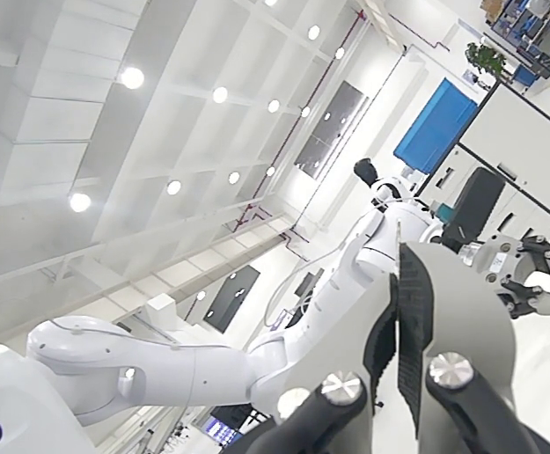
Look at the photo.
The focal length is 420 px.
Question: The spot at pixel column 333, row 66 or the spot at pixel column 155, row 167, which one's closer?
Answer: The spot at pixel column 155, row 167.

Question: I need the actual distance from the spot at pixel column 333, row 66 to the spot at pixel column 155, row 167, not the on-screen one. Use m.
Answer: 2.97 metres.

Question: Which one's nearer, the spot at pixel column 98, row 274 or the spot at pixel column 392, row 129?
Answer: The spot at pixel column 98, row 274.

